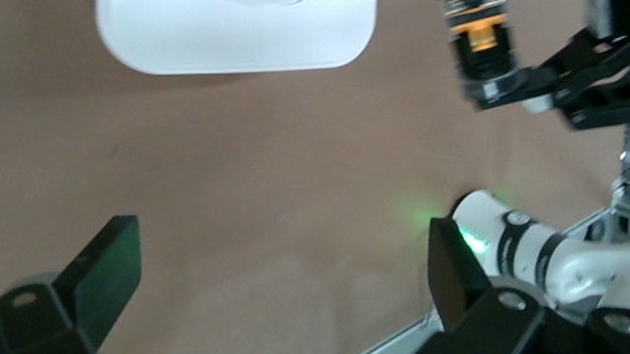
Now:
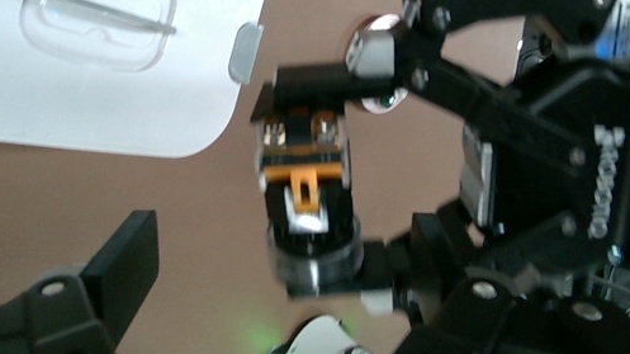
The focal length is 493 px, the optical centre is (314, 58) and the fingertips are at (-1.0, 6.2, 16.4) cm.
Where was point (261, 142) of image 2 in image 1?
[448, 12]
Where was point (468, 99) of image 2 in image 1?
out of view
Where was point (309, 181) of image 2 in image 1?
[483, 30]
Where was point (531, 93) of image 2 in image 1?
out of view
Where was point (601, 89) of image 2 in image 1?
out of view
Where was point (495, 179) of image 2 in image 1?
[611, 4]
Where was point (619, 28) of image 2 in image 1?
out of view
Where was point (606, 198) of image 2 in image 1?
out of view
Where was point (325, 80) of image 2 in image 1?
out of view
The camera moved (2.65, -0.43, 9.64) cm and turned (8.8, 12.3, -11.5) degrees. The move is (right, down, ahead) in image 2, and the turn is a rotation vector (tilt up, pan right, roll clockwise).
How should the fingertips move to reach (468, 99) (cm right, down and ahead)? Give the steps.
Same point in image 1: out of view, so can't triangulate
Depth ≈ 16.4 cm
Right of the camera = (x − centre x) × depth / focal length = (468 − 314) × 16.4 / 493 = 5.1 cm
Down from the camera = (y − centre y) × depth / focal length = (99 − 58) × 16.4 / 493 = 1.4 cm
Offset = (right, down, depth) − fingertips = (5.1, 1.4, 16.4) − (-1.0, 6.2, 16.4) = (6.1, -4.8, 0.0) cm
Between the fingers? no
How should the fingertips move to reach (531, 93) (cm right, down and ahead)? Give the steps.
Same point in image 1: out of view, so can't triangulate
Depth ≈ 17.0 cm
Right of the camera = (x − centre x) × depth / focal length = (531 − 314) × 17.0 / 493 = 7.5 cm
Down from the camera = (y − centre y) × depth / focal length = (93 − 58) × 17.0 / 493 = 1.2 cm
Offset = (right, down, depth) − fingertips = (7.5, 1.2, 17.0) − (-1.0, 6.2, 16.4) = (8.5, -5.0, 0.6) cm
Between the fingers? no
